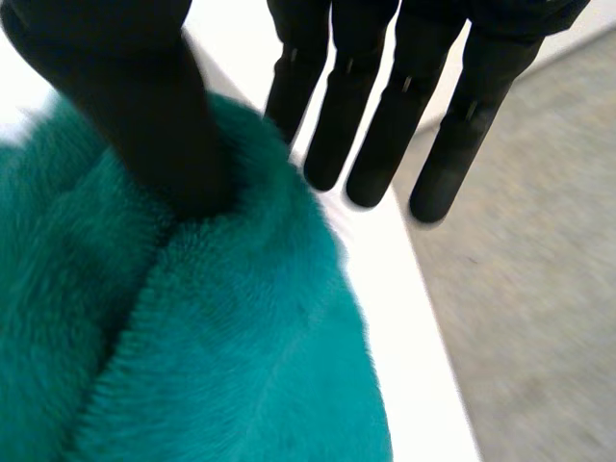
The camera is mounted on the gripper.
In this image, the depth of the surface at [598, 252] is roughly 604 millimeters.
Comparing the surface at [404, 205] and the surface at [545, 423], the smaller distance from the camera belongs to the surface at [545, 423].
Of the surface at [65, 78] and the surface at [495, 162], the camera is farther from the surface at [495, 162].
Of the surface at [452, 123] and the surface at [449, 390], the more distant from the viewpoint is the surface at [449, 390].
The segment joining the surface at [598, 252] and the surface at [495, 162] has a length of 257 millimeters.
The distance separating the surface at [449, 390] and the surface at [65, 78] is roughly 648 millimeters.
